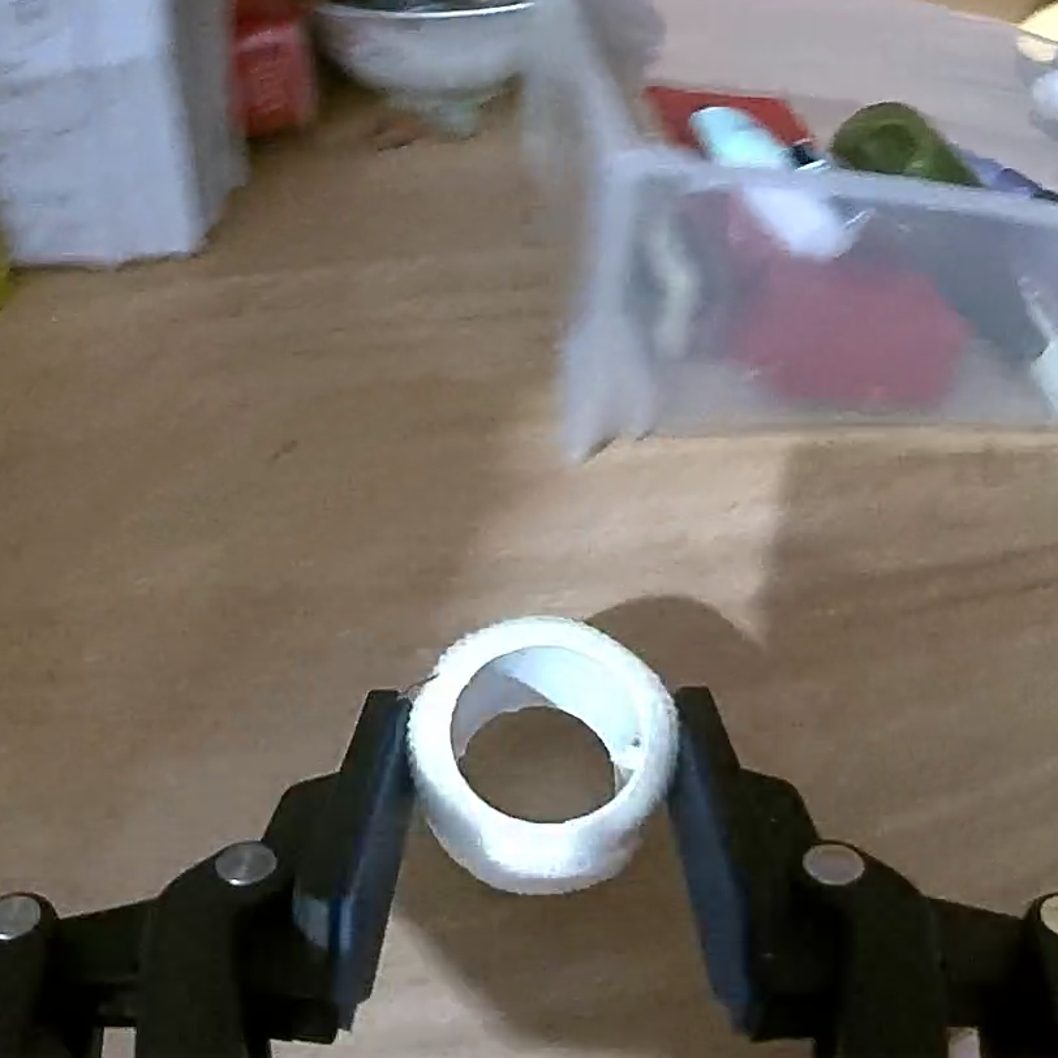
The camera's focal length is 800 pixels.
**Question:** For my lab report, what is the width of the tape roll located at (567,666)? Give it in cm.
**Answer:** Around 3.7 cm across.

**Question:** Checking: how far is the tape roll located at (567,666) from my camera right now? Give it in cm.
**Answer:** 11.8 cm, roughly.

